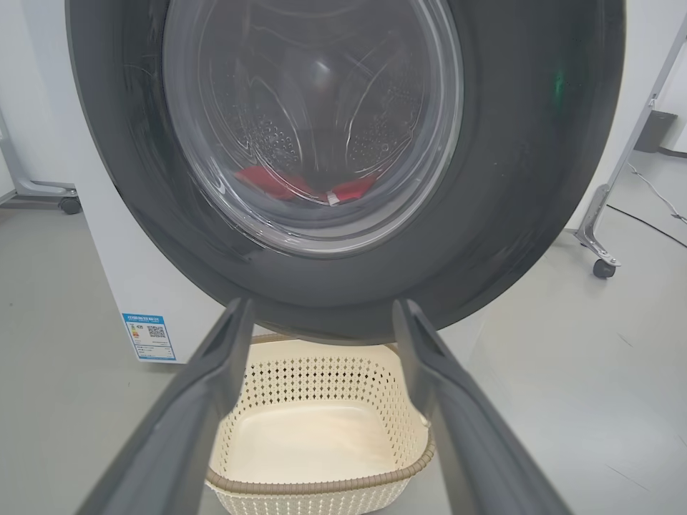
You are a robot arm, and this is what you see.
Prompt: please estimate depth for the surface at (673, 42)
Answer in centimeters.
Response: It's 87.8cm away.

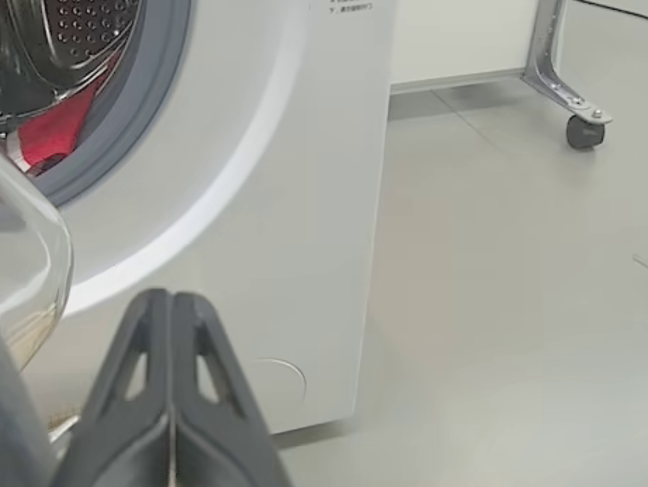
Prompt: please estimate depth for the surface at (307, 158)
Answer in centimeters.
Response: It's 49.0cm away.

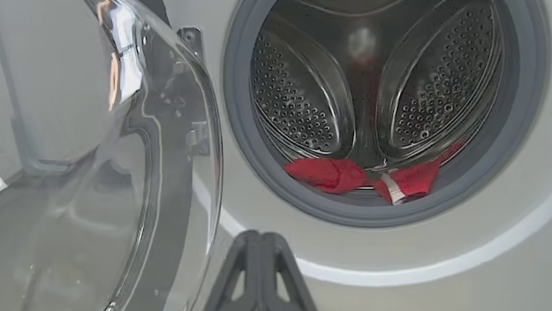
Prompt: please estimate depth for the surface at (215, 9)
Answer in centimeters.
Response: It's 47.1cm away.

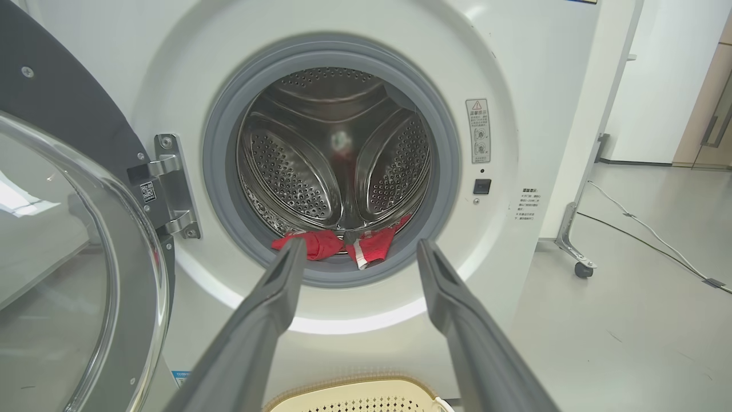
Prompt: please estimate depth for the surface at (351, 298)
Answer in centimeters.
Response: It's 44.7cm away.

